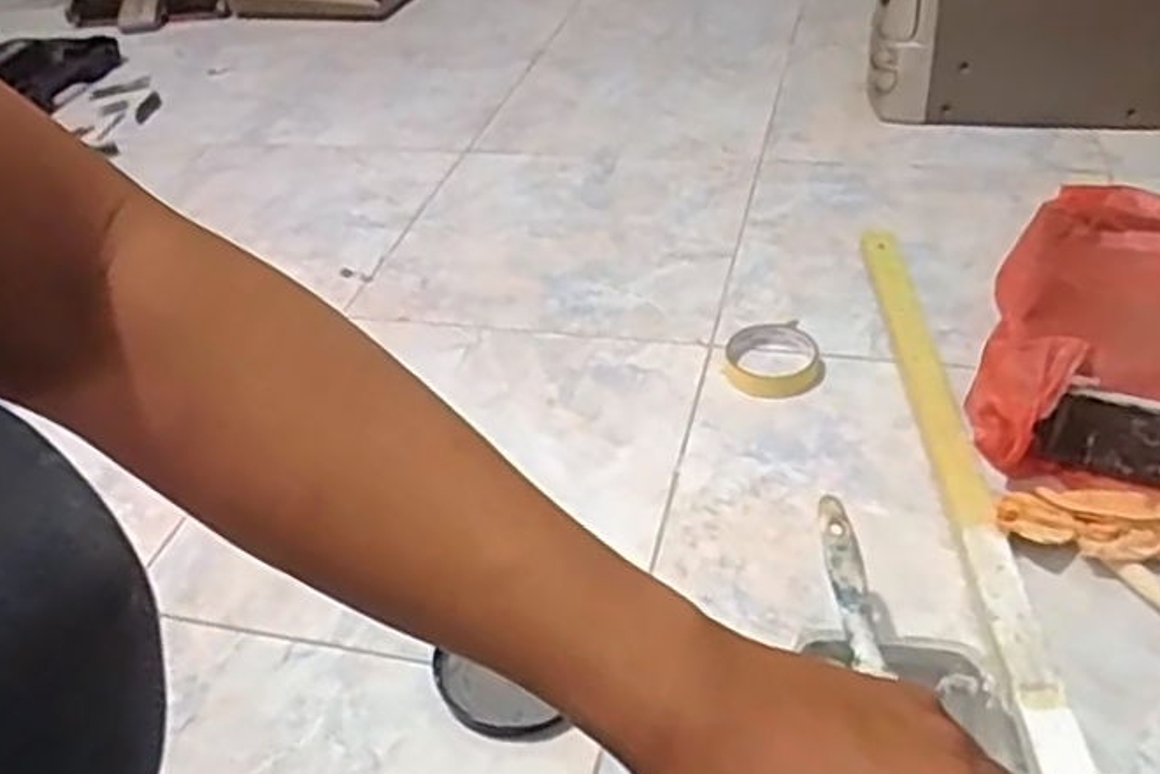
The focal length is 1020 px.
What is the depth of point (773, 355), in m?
0.949
